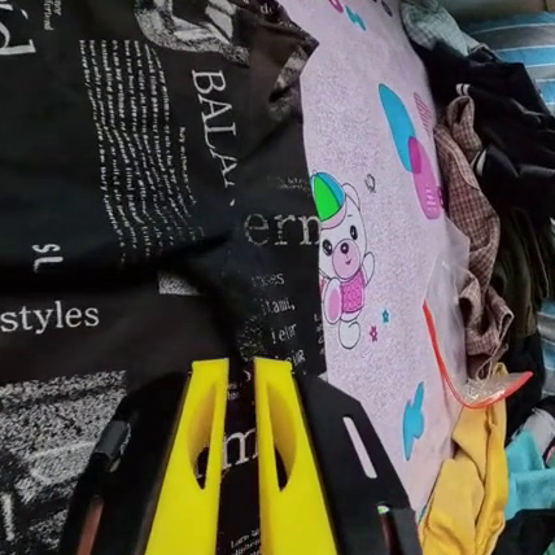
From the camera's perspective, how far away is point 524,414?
2.556ft

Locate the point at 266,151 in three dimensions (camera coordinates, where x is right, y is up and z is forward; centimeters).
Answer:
(-0.6, 8.0, 22.8)

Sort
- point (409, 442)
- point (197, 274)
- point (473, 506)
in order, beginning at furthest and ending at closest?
point (473, 506) > point (409, 442) > point (197, 274)

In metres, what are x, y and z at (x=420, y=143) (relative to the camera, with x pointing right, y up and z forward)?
(0.220, 0.213, 0.541)

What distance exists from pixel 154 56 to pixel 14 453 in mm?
198

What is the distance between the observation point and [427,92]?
656 millimetres

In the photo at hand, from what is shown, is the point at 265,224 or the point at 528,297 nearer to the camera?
the point at 265,224

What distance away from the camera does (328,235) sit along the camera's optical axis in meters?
0.282

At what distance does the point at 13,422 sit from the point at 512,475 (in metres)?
0.808

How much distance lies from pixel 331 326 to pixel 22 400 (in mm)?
211

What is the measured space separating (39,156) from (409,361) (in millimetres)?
382

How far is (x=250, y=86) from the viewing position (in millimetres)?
223

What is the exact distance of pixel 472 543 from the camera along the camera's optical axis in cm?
40.5

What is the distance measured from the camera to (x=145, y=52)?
0.169 m

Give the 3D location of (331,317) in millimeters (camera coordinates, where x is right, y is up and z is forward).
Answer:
(40, -28, 271)

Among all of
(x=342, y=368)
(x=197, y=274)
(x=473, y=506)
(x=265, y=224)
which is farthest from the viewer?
(x=473, y=506)

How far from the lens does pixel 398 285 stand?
1.255 feet

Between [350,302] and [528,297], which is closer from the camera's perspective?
[350,302]

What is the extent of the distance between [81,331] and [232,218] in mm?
99

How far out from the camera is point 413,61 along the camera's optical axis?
0.629 meters

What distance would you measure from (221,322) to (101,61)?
144mm

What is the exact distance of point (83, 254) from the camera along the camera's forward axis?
13.2cm

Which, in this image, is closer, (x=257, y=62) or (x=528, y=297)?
(x=257, y=62)
